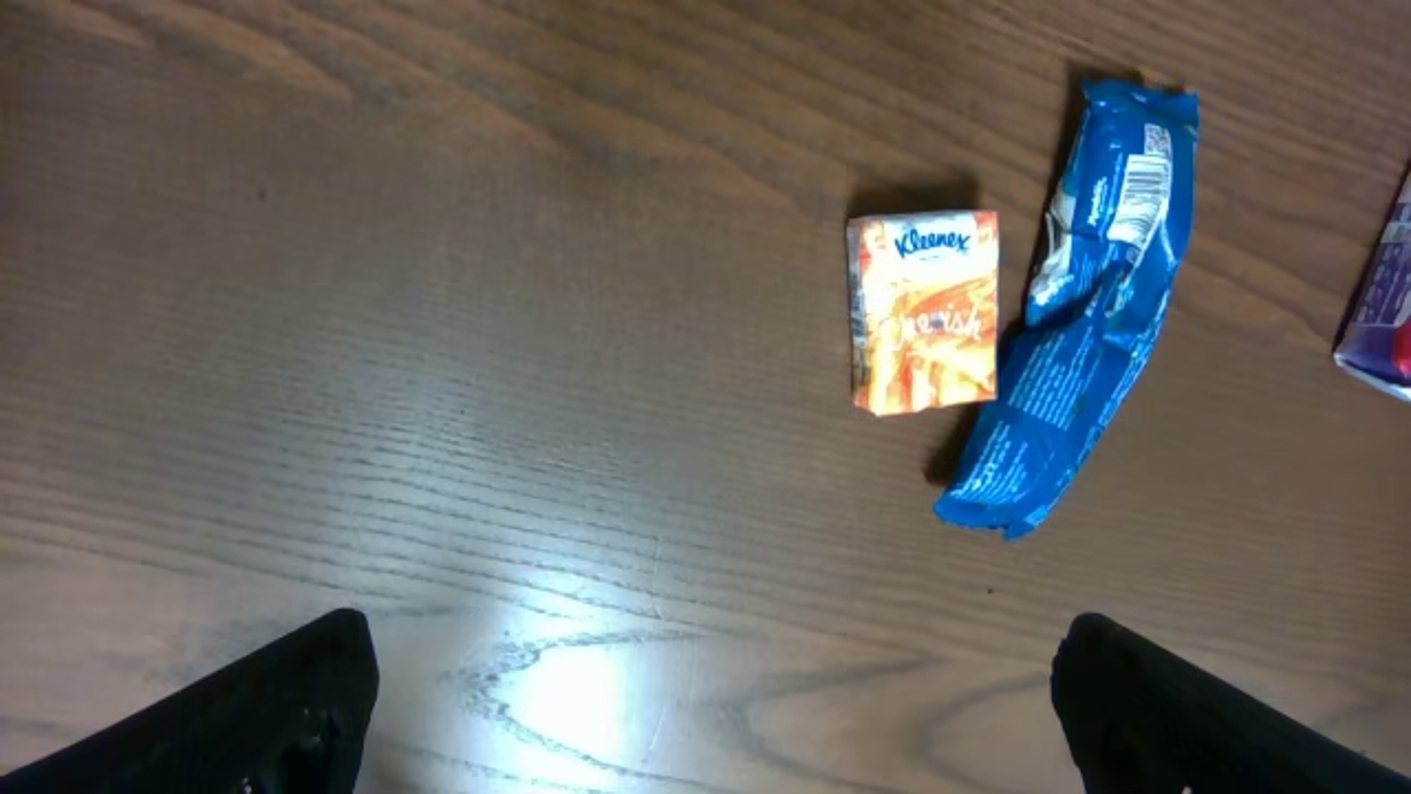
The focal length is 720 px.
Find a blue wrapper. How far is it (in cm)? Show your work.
Location: (1118, 210)
Edges: (1005, 537), (1165, 90)
Span in the image = √((1165 - 1005)² + (537 - 90)²) = 475 px
Actual span ≈ 19.0 cm
Depth = focal length · actual span / span in the image = 720 · 19.0 / 475 = 28.8 cm
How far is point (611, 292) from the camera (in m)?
0.27
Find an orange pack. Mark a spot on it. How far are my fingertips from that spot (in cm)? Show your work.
Where the fingertips would meet: pixel (704, 651), depth ≈ 9.5 cm
Orange pack: pixel (922, 256), depth ≈ 25.9 cm
Ahead = object depth - fingertip depth = 25.9 - 9.5 = 16.4 cm
Right of the fingertips ≈ 7.7 cm
Down from the fingertips ≈ -8.5 cm
Distance = √(ahead² + right² + down²) = √(16.4² + 7.7² + (-8.5)²) = 20.0 cm
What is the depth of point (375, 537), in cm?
27.5
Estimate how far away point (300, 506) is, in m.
0.27
